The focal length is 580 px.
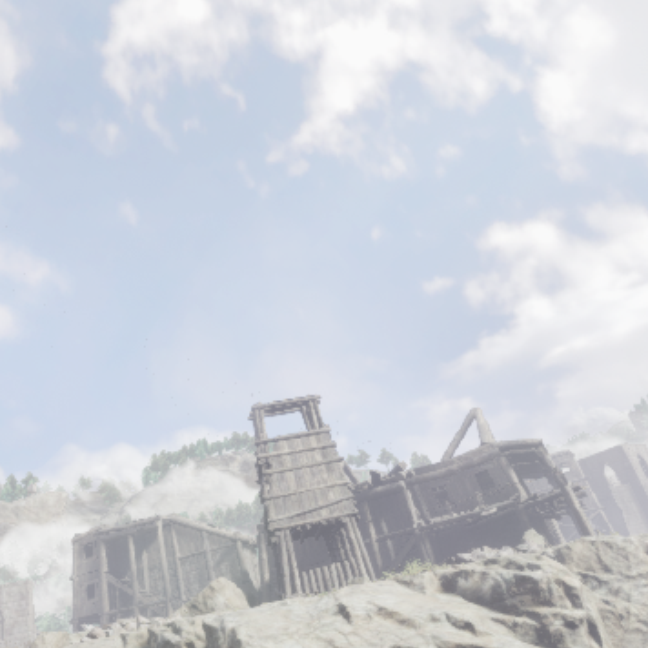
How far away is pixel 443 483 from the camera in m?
31.6

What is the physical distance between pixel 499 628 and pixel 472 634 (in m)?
1.65

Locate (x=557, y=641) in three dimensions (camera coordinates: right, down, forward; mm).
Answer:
(6286, 8908, 16736)

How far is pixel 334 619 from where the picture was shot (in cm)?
1563

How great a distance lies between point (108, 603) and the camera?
38.9m

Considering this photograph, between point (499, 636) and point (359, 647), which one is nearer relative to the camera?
point (359, 647)

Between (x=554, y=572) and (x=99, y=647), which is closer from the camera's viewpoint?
(x=99, y=647)

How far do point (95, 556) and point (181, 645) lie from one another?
30.0m

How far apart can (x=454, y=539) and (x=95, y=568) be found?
25927 mm

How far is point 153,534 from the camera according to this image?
4270 cm

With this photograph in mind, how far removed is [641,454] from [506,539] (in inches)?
2206

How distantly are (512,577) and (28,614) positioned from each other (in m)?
45.7

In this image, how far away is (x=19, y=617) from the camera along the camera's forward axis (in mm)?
46445

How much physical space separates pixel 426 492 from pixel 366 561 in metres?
9.21

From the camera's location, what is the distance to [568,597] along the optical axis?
57.3 feet

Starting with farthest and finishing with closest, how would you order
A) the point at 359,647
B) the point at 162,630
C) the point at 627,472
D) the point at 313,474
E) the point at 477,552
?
1. the point at 627,472
2. the point at 313,474
3. the point at 477,552
4. the point at 162,630
5. the point at 359,647

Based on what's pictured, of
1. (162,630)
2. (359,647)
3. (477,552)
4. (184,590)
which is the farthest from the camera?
(184,590)

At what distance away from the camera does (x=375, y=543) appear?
96.6ft

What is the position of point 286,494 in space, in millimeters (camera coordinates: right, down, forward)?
(-1731, 7375, 24293)

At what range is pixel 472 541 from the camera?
98.3ft

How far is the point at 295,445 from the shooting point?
1011 inches

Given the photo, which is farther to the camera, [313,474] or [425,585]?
[313,474]

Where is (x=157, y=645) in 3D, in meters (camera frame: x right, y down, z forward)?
(-4.61, 8.88, 15.35)
